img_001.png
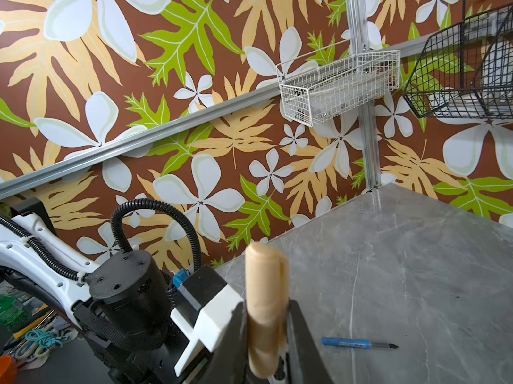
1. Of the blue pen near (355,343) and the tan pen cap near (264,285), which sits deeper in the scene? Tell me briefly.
The blue pen lies farther out.
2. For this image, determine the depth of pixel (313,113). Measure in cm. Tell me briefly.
Around 49.1 cm.
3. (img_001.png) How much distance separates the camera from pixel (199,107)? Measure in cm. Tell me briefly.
Looks like 57.6 cm.
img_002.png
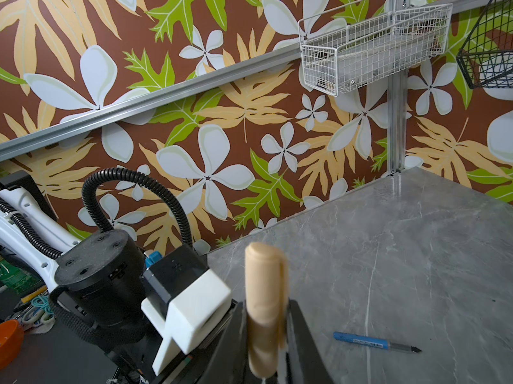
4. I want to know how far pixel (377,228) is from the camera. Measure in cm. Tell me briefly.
Roughly 51.9 cm from the viewpoint.
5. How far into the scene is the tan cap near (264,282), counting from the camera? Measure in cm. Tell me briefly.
Roughly 7.8 cm from the viewpoint.
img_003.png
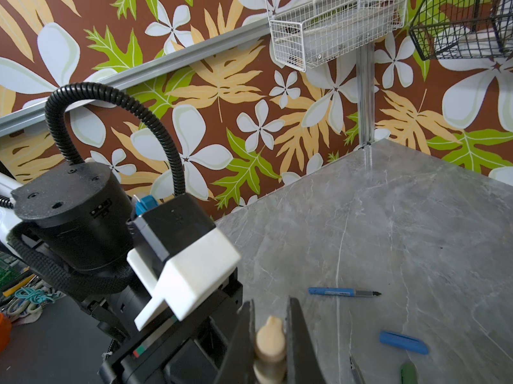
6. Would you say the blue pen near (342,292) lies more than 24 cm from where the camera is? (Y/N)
Y
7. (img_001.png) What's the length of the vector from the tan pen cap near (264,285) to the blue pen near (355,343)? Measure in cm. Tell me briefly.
Looks like 39.6 cm.
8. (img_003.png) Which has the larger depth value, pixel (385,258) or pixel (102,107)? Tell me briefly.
Pixel (102,107) lies farther out.
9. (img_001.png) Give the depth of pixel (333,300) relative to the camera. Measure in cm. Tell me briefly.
Close to 45.7 cm.
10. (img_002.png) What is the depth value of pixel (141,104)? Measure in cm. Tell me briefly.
48.3 cm.
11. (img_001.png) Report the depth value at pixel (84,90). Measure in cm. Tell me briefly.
49.8 cm.
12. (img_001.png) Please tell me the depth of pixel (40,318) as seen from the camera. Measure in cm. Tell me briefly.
That's 65.9 cm.
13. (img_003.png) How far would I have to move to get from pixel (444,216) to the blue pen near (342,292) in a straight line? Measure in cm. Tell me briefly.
27.0 cm or so.
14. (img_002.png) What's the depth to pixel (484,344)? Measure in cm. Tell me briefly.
It's about 29.4 cm away.
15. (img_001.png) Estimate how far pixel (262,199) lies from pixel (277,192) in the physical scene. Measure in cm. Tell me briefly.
Roughly 5.3 cm.
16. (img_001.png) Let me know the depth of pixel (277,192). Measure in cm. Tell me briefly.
Roughly 72.2 cm.
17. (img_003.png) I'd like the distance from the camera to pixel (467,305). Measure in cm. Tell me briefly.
Maybe 31.3 cm.
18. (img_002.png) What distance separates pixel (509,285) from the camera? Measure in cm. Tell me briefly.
I'd estimate 33.9 cm.
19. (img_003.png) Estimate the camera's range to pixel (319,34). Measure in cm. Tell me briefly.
It's 43.5 cm away.
